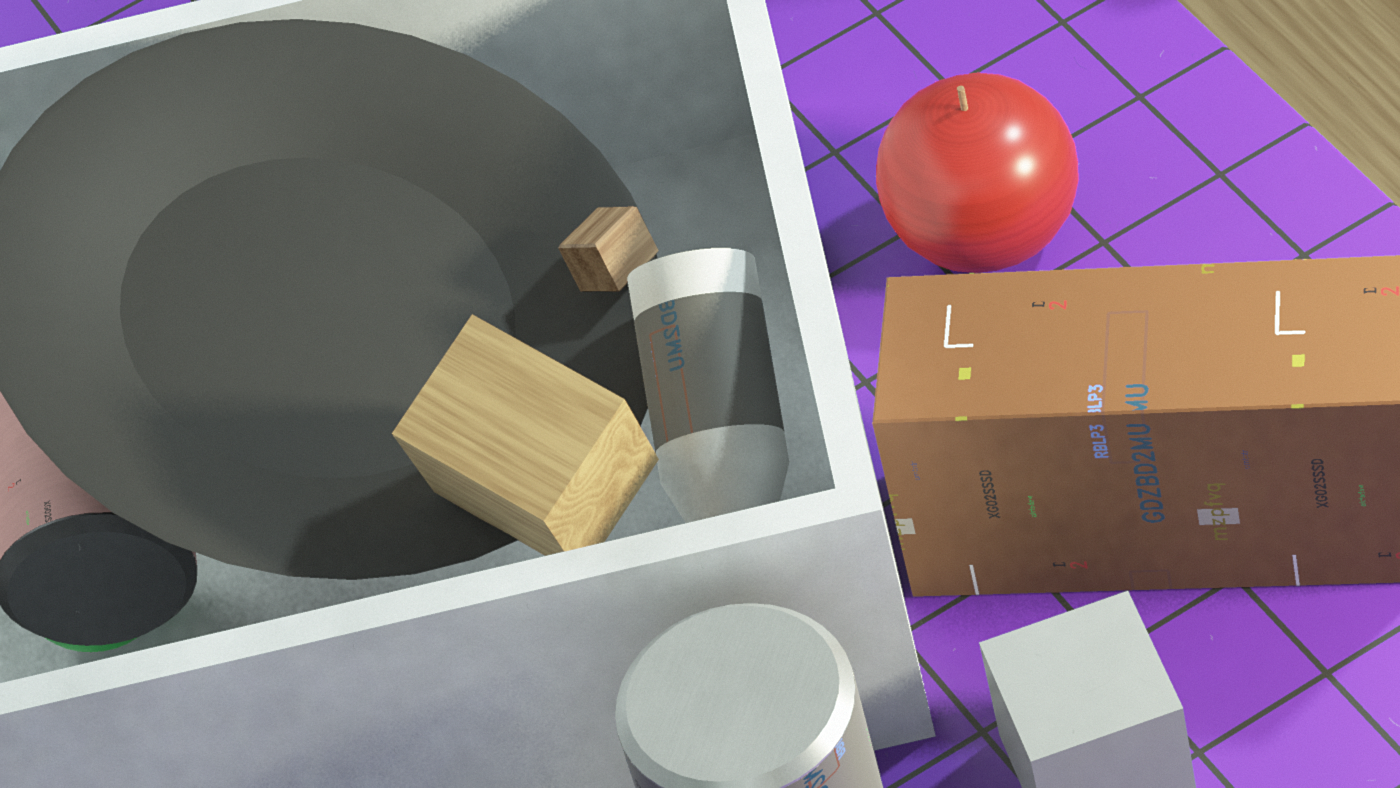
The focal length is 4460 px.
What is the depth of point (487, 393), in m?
1.404
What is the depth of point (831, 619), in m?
1.414
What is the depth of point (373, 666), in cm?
139.7
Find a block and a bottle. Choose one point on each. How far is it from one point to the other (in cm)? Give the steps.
Block: at (607, 249), depth ≈ 149.1 cm
Bottle: at (709, 381), depth ≈ 145.2 cm
Difference across the image ≈ 5.6 cm
Depth difference = 149.1 − 145.2 = 3.9 cm
Total distance = √(difference across the image² + depth difference²) = √(5.6² + 3.9²) = 6.8 cm
